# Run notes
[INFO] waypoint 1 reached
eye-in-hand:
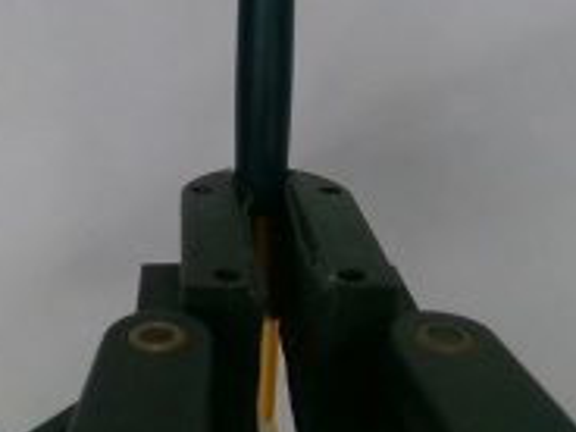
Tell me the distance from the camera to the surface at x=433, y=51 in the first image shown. approx. 15.8 cm
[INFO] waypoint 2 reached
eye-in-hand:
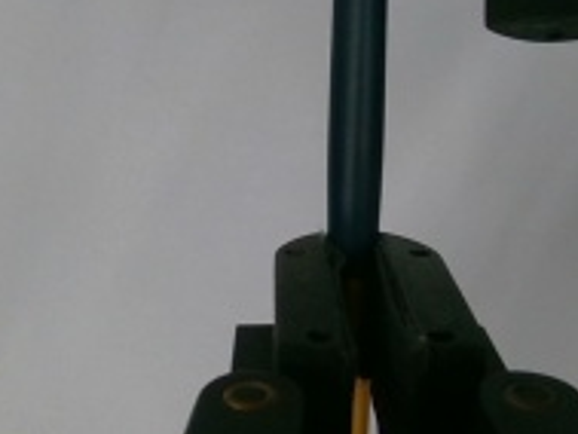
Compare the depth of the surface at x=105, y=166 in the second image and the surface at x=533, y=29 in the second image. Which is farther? the surface at x=105, y=166 in the second image
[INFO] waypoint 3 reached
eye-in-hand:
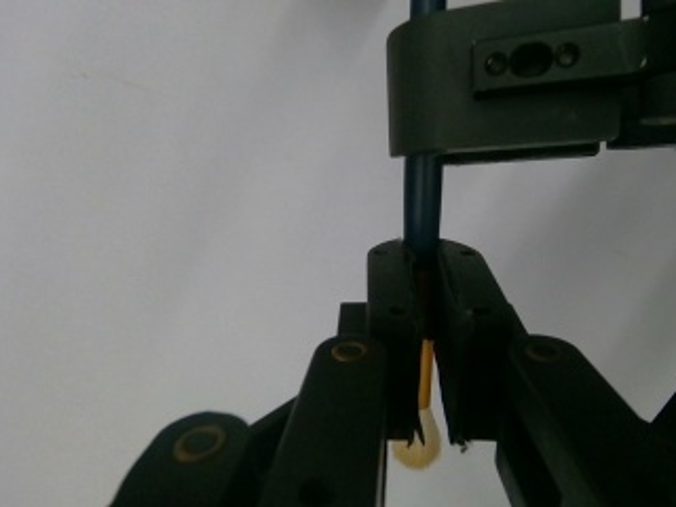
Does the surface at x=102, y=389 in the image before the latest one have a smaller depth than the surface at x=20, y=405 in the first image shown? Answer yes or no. no
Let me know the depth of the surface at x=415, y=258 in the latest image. approx. 8.8 cm
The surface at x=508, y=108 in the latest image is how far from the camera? approx. 6.4 cm
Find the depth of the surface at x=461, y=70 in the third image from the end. approx. 16.0 cm
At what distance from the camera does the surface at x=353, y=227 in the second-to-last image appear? approx. 9.0 cm
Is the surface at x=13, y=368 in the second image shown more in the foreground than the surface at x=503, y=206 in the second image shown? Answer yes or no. no
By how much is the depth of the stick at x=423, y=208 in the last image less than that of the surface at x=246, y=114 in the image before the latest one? 18.6 cm
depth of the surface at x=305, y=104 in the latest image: approx. 26.7 cm
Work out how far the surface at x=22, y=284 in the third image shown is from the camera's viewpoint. approx. 33.3 cm
